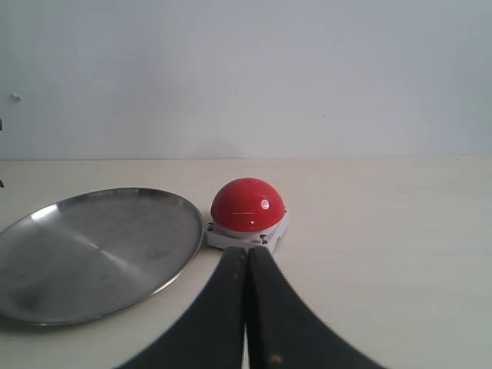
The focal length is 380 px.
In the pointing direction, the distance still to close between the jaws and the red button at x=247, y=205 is 0.306 metres.
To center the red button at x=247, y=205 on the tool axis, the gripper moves 0.007 metres to the right and 0.125 metres down.
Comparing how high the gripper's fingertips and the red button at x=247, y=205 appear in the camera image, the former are lower.
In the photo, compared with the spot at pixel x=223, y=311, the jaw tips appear higher.
